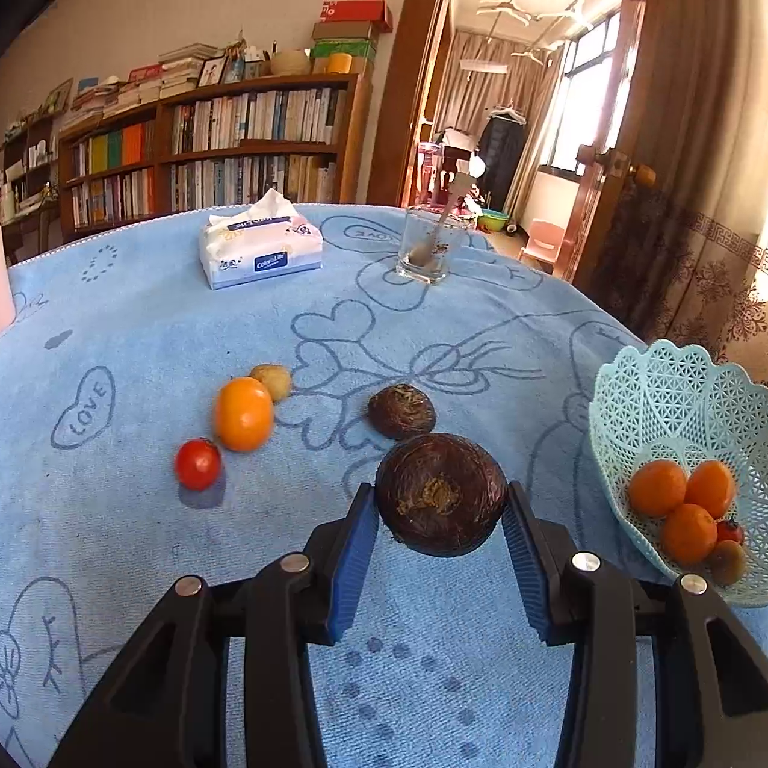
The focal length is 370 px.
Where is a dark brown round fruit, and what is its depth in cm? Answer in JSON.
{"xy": [442, 490], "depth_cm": 10.7}
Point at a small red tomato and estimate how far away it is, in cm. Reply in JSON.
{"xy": [197, 457], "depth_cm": 15.6}
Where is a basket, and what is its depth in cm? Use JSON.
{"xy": [665, 400], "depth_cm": 26.3}
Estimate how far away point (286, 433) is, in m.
0.207
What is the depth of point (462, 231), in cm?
36.7
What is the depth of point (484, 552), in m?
0.175
